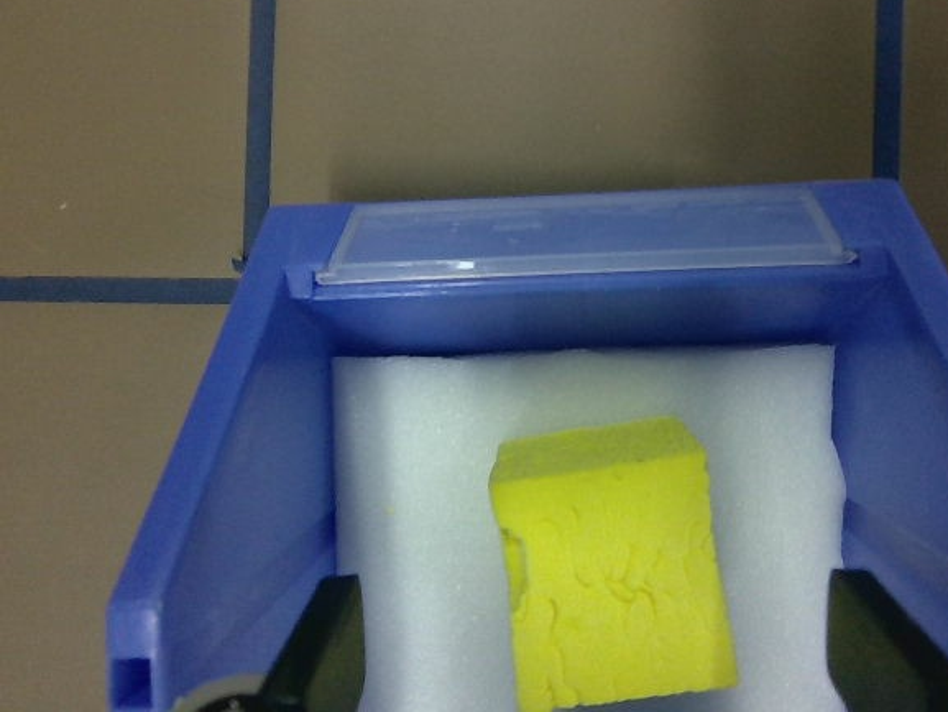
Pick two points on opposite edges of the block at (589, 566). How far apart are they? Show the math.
True size ≈ 5.4 cm
Opposite edges: (510, 577), (715, 550)
Size in pixels = √((715 - 510)² + (577 - 550)²) = 207 px
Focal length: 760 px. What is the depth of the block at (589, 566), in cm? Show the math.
Distance = focal length · true size / size in pixels = 760 · 5.4 / 207 = 19.8 cm
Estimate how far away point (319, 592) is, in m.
0.132
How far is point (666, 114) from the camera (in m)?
0.290
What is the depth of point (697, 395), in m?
0.256
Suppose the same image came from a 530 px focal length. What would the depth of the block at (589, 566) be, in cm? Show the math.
Distance = focal length · true size / size in pixels = 530 · 5.4 / 207 = 13.8 cm
